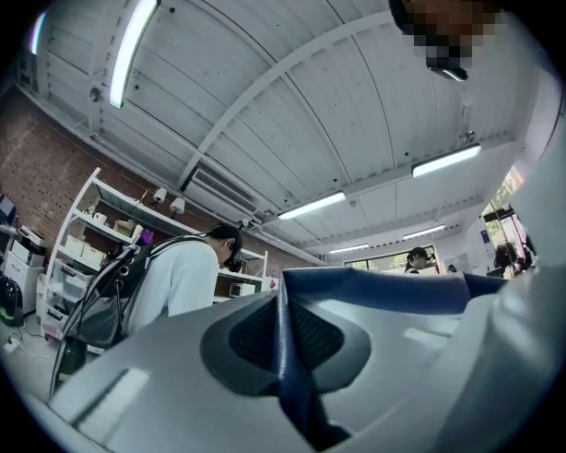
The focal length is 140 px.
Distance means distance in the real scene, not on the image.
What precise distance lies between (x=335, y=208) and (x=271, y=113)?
2.31 metres

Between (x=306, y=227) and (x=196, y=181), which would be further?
(x=306, y=227)

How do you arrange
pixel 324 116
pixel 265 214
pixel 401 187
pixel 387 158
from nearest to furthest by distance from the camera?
pixel 324 116 → pixel 387 158 → pixel 401 187 → pixel 265 214

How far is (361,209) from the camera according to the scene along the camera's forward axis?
2975mm

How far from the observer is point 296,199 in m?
2.82

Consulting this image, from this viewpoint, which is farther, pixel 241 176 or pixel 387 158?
pixel 241 176

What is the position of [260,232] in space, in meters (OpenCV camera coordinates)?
(-0.577, 0.165, 3.520)

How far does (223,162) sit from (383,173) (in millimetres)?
2641

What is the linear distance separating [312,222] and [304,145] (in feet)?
7.23

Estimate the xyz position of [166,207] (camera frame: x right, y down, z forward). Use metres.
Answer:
(-2.183, -0.356, 2.160)

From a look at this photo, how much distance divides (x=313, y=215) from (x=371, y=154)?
188.8cm

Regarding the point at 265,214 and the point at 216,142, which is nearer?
the point at 216,142

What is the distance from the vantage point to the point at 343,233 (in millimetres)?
4144

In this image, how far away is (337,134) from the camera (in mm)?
1543

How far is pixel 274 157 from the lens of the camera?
1958mm

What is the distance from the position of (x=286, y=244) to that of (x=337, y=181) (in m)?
2.40

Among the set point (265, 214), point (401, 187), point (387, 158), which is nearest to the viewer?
point (387, 158)

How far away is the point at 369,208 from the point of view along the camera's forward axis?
290.1cm

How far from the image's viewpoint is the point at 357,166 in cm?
194.9

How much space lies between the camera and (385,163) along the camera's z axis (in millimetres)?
1796

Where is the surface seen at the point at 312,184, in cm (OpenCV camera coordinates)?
(53.6, -76.2, 240.0)

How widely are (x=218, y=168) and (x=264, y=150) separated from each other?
72.8 cm

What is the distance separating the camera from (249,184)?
2502mm
